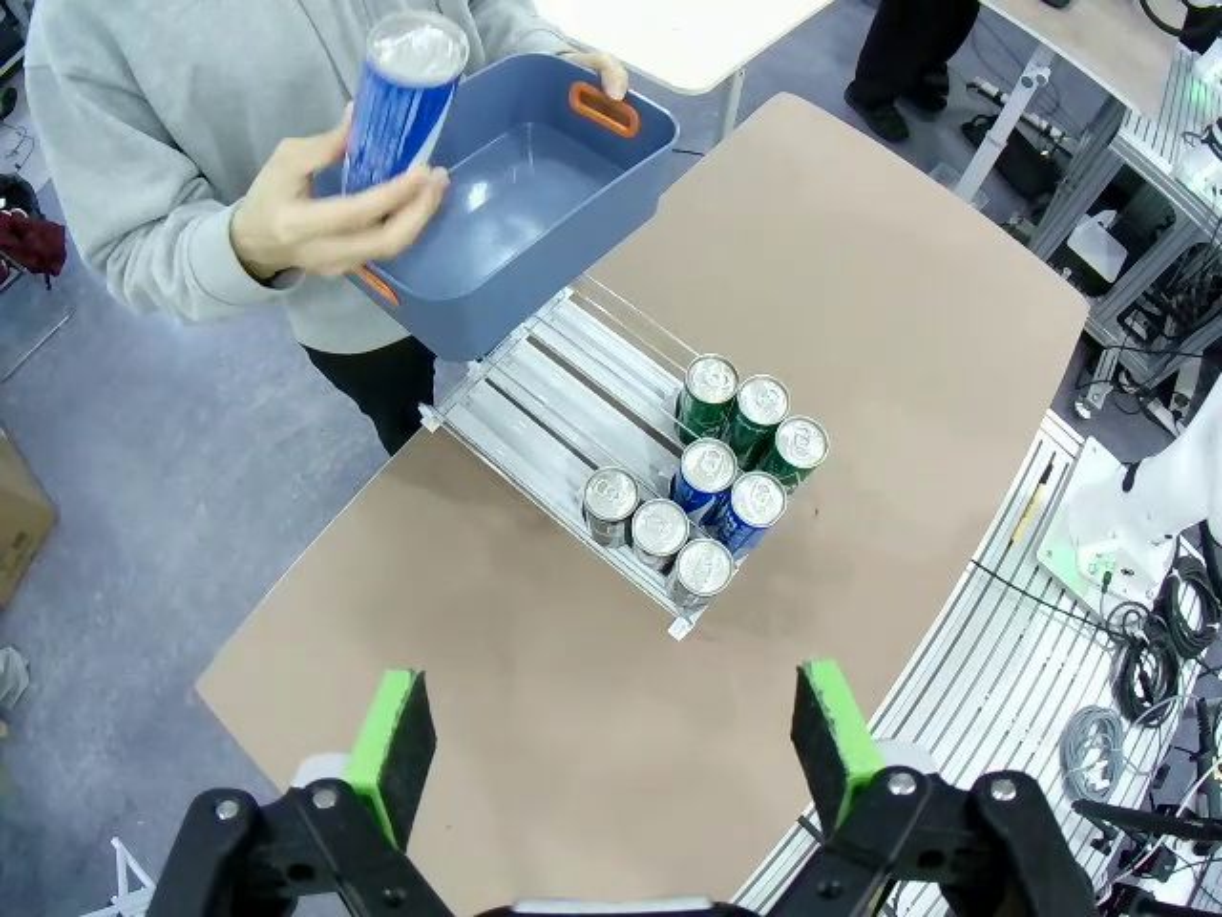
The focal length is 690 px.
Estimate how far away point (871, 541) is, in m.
0.737
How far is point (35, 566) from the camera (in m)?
1.556
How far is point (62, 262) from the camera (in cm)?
175.2
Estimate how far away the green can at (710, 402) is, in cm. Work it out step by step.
Physical span ~ 5.1 cm
Endpoints: (679, 392), (730, 409)
Span in pixels = sqrt((730 - 679)**2 + (409 - 392)**2) = 54 px
Depth = focal length * physical span / span in pixels = 690 * 5.1 / 54 = 65.2 cm
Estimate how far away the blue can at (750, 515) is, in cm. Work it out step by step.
Physical span ~ 4.8 cm
Endpoints: (729, 494), (767, 531)
Span in pixels = sqrt((767 - 729)**2 + (531 - 494)**2) = 53 px
Depth = focal length * physical span / span in pixels = 690 * 4.8 / 53 = 62.5 cm
